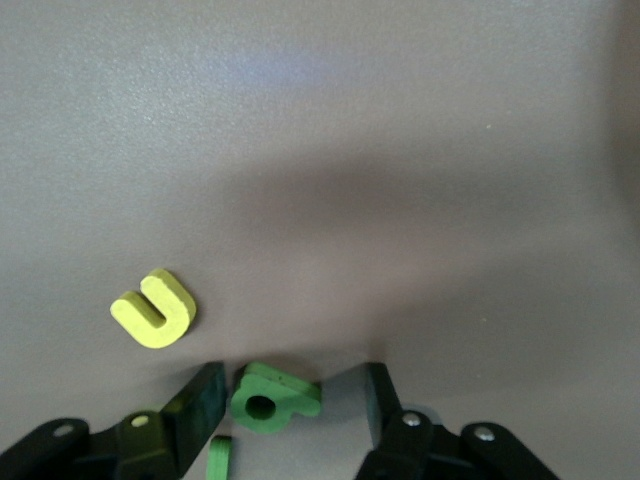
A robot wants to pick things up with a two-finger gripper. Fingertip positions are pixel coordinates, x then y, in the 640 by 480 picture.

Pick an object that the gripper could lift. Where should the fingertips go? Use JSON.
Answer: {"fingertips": [[251, 437], [292, 359]]}

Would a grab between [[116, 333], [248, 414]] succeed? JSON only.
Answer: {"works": false, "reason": "slips"}

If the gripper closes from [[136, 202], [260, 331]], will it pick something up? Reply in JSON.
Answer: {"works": false, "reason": "misses"}

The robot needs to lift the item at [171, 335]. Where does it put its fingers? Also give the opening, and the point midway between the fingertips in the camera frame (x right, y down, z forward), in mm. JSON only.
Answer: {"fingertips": [[113, 342], [208, 272]], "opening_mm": 46, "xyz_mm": [-59, 24, 141]}

